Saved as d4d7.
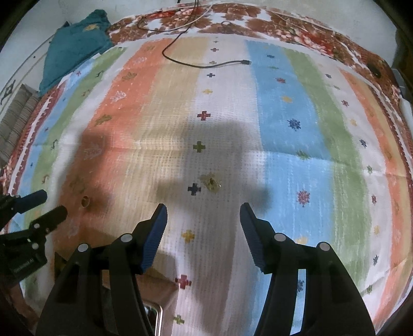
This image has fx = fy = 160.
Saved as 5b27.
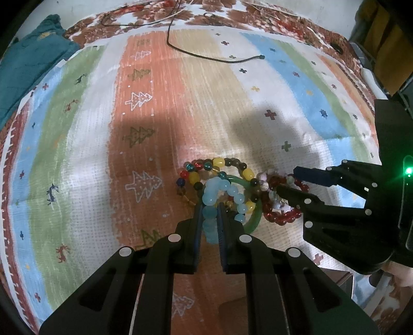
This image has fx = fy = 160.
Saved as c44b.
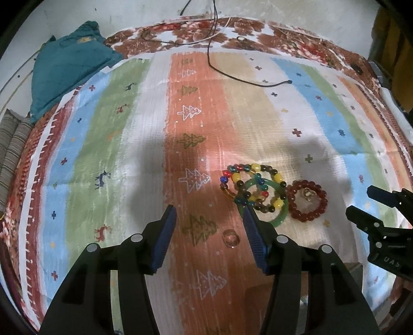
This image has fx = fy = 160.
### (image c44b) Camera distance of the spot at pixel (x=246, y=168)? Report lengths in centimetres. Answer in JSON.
{"value_cm": 22.1}

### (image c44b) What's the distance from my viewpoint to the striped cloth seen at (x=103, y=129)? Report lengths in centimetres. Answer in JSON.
{"value_cm": 24.9}

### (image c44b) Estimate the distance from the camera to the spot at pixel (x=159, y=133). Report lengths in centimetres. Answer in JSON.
{"value_cm": 24.2}

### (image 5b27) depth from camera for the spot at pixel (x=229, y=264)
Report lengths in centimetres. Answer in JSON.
{"value_cm": 6.4}

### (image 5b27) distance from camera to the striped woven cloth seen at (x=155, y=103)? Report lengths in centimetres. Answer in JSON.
{"value_cm": 20.0}

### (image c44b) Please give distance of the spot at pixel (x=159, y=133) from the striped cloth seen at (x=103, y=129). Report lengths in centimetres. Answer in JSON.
{"value_cm": 12.6}

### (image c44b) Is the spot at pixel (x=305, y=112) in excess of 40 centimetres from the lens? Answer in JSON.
{"value": false}

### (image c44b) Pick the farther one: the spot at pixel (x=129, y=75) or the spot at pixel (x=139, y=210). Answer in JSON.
{"value": "spot at pixel (x=129, y=75)"}

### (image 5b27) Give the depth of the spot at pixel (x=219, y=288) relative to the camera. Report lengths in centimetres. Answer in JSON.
{"value_cm": 13.3}

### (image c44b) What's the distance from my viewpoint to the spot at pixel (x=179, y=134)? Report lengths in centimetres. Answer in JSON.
{"value_cm": 24.3}

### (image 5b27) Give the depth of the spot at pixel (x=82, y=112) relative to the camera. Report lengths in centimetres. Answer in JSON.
{"value_cm": 17.9}

